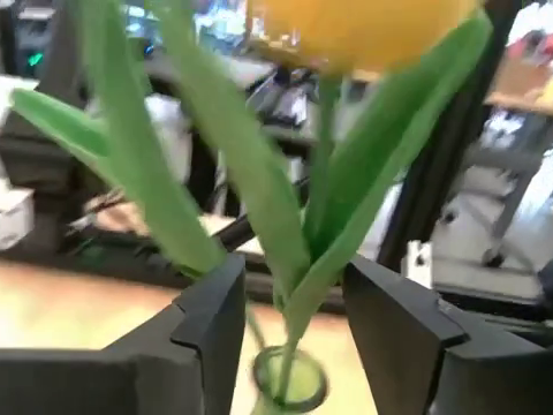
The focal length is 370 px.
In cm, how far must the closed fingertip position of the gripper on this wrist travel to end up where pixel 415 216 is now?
29.8

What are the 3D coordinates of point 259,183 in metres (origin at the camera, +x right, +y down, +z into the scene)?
(-0.004, -0.006, 0.094)

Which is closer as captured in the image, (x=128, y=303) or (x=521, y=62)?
(x=128, y=303)

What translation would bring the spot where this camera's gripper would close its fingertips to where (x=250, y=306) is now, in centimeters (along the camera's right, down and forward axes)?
(-3.3, 8.6, 29.2)

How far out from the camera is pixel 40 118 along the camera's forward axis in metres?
0.11

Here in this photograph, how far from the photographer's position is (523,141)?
101.53 inches

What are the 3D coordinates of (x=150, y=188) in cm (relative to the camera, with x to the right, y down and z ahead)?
(-3.5, -0.5, 10.3)

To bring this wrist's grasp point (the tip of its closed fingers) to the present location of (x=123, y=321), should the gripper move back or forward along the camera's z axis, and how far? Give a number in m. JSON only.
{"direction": "forward", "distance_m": 0.238}

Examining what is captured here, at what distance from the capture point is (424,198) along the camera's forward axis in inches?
14.55

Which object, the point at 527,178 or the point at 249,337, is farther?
the point at 527,178

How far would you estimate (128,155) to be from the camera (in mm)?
96

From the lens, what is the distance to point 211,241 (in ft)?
0.40

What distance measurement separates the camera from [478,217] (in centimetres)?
299.3

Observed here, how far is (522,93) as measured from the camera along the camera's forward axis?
2.30 metres

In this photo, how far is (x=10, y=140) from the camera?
0.32 metres

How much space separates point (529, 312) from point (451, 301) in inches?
3.80

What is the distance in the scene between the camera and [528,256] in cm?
266.6

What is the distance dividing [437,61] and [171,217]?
0.08 metres

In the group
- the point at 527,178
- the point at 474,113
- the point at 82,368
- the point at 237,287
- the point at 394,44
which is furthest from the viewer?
the point at 527,178

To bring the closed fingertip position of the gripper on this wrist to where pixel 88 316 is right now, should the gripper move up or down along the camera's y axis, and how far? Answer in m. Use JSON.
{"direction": "down", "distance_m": 0.083}

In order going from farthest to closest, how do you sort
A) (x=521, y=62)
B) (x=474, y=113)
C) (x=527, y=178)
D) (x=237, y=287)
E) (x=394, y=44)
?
1. (x=527, y=178)
2. (x=521, y=62)
3. (x=474, y=113)
4. (x=237, y=287)
5. (x=394, y=44)

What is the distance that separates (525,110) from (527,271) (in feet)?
3.32

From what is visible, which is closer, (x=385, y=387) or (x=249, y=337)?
(x=385, y=387)

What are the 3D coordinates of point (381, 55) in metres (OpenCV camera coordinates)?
(0.019, -0.027, 0.068)

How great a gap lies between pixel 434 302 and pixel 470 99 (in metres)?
0.31

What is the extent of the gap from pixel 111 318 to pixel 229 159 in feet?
1.04

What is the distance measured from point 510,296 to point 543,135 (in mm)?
2535
